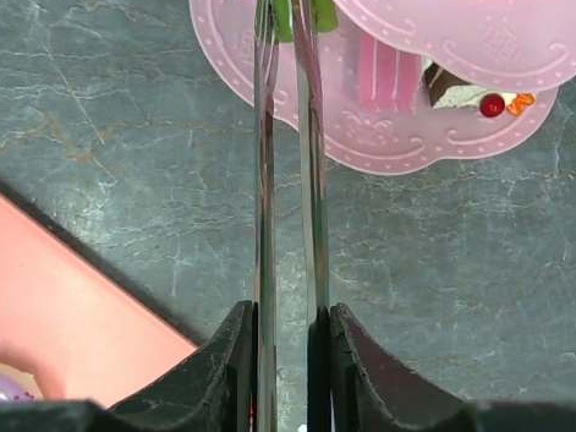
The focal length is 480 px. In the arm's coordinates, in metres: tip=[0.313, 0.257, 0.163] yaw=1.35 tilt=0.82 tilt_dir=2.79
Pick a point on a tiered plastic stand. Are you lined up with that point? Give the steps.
Tiered plastic stand: at (516, 27)
Where the gripper would land, going straight down: (260, 269)
Error right in the image ≈ 0.096 m
Error up in the image ≈ 0.107 m
Image right, in the arm's axes = (cos(yaw), sin(yaw)) = (cos(1.35), sin(1.35)) = (0.219, 0.976)
Image up, in the arm's axes = (-sin(yaw), cos(yaw)) = (-0.976, 0.219)
Move = error right * image right + error up * image up = 0.096 * (0.219, 0.976) + 0.107 * (-0.976, 0.219) = (-0.083, 0.117) m
Target = tip + move = (0.313, 0.257) + (-0.083, 0.117) = (0.230, 0.374) m
Length of the move = sqrt((-0.083)^2 + 0.117^2) = 0.143 m
Lined up (within 0.02 m)? 0.143 >= 0.02, so no
